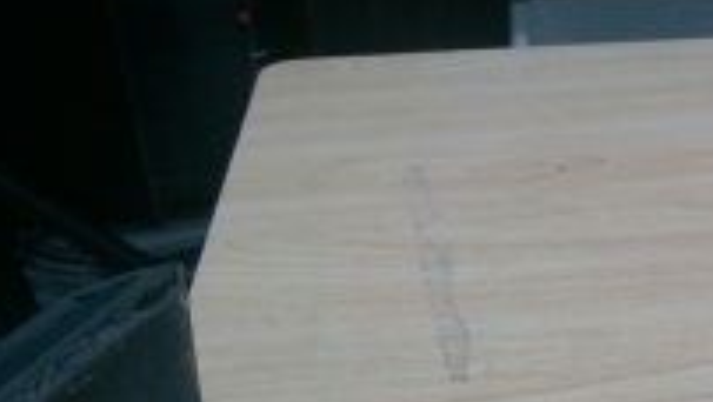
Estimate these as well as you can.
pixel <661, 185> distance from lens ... 342 mm.
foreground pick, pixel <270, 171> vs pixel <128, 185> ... Pixel <270, 171>.
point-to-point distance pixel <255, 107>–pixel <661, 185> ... 241 mm.
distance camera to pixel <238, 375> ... 263 mm.
